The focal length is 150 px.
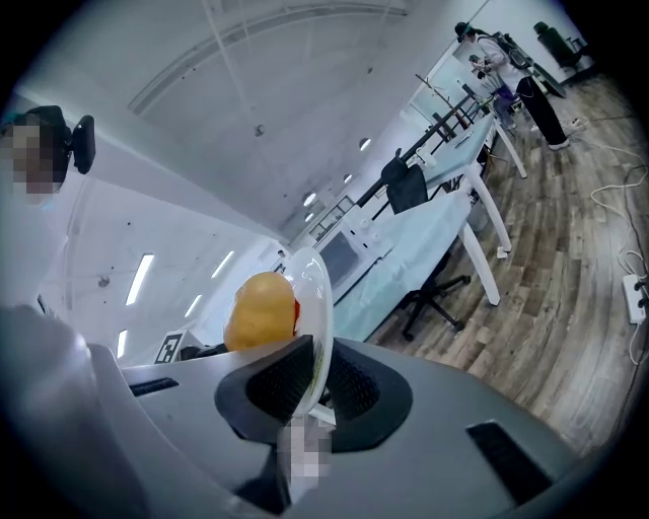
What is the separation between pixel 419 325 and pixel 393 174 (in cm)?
113.2

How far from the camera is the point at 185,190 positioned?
101.6 cm

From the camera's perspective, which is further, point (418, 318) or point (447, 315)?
point (418, 318)

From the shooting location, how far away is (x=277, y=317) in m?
0.12

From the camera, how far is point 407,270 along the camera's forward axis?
1.612 ft

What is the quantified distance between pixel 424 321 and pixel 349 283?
0.85m

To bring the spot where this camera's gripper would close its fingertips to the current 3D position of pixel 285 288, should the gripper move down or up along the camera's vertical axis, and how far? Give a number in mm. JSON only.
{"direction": "up", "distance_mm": 29}

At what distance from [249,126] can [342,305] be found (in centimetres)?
269.2

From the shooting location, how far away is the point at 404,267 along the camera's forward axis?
491 mm

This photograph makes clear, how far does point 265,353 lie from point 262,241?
6143 millimetres

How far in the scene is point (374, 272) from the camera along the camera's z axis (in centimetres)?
61.9

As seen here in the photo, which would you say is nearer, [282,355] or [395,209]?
[282,355]

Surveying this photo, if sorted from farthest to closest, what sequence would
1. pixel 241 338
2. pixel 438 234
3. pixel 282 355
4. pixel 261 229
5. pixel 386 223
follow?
pixel 261 229, pixel 386 223, pixel 438 234, pixel 241 338, pixel 282 355

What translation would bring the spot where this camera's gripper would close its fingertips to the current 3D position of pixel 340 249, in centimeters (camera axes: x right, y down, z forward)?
(8.8, -9.9, 56.8)

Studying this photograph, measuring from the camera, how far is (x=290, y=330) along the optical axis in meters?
0.12

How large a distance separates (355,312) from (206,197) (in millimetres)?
1761

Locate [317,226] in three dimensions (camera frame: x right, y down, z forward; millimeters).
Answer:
(-177, -1455, 6506)

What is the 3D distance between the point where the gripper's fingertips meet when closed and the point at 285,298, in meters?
0.04

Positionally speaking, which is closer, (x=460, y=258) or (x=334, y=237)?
(x=334, y=237)

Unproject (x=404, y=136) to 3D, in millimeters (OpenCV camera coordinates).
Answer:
(2825, -4275, 4069)

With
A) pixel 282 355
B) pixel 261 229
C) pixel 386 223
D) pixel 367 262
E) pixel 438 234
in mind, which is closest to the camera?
pixel 282 355

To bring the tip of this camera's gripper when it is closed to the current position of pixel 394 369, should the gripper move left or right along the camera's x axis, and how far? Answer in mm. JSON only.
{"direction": "right", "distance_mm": 42}

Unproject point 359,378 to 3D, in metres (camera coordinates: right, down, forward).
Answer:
(0.019, 0.059, 0.065)

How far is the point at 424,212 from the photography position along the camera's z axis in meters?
0.62

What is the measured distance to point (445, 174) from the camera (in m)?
0.76

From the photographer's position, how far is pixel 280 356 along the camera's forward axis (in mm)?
74

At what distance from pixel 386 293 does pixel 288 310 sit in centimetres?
45.2
